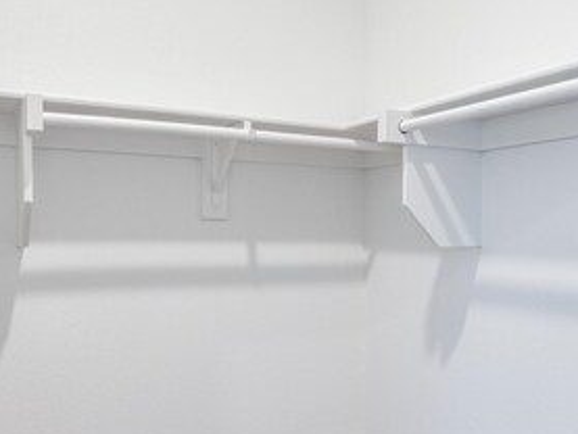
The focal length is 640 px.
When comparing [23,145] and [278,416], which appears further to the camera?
[278,416]

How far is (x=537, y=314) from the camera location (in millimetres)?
1485

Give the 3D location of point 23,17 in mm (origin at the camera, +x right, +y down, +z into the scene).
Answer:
(-667, -503, 1743)

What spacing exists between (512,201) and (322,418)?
3.21 ft

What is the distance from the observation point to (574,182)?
1.40 m

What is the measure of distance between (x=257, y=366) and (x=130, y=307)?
0.43 metres

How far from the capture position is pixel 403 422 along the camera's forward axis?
6.37 ft

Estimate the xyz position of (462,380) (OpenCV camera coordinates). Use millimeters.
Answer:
(482, 455, 1710)

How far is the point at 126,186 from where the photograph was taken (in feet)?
6.00

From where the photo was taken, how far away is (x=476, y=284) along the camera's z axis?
1665 mm

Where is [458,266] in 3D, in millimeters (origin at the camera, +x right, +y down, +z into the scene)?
(473, 138, 1735)

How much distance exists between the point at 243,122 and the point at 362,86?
0.64 metres

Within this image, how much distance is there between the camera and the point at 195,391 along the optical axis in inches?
74.6

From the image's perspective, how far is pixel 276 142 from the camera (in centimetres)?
181

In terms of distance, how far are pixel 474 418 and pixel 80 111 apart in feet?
4.33

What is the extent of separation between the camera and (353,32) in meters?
2.18

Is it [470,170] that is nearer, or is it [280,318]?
[470,170]

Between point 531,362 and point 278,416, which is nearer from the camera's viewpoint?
point 531,362

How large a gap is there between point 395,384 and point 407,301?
28 cm

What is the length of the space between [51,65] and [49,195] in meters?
0.34

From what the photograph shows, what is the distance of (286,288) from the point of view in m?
2.03
